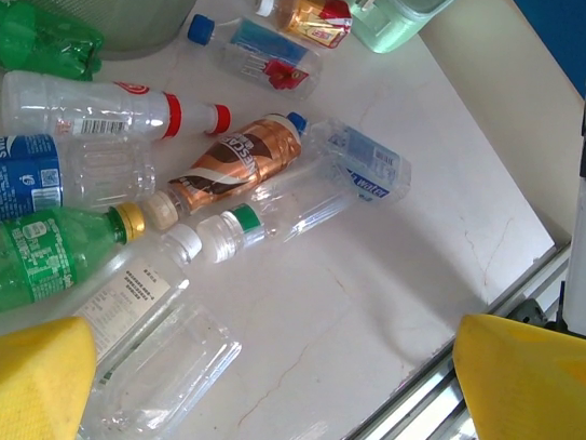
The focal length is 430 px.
Query: Tell me, which is farther from the gripper's fingertips: the white label @ (113, 310) or the blue cap @ (200, 31)?
A) the white label
B) the blue cap
Result: B
Query: For the blue cap @ (200, 31) to reach the green label @ (40, 244), which depth direction relative to the camera is needed: farther or closer?
A) farther
B) closer
Result: B
Query: Pick right or left: which side of the green label @ (40, 244) is the blue cap @ (200, 31) on in the image?
A) right
B) left
Result: A
Query: Compared with the blue cap @ (200, 31), is the green label @ (40, 244) down or up in the picture?
A) down
B) up
Result: A
